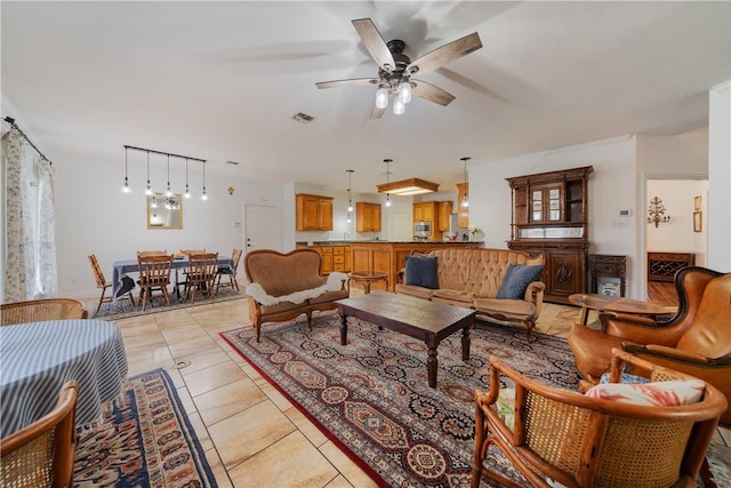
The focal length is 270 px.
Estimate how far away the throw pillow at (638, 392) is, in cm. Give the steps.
Edge pixels: (585, 395), (704, 390)
Real size: about 37.1 cm
Apparent size = sqrt((704 - 585)^2 + (395 - 390)^2) = 119 px
Depth = focal length * real size / apparent size = 270 * 37.1 / 119 = 84.2 cm
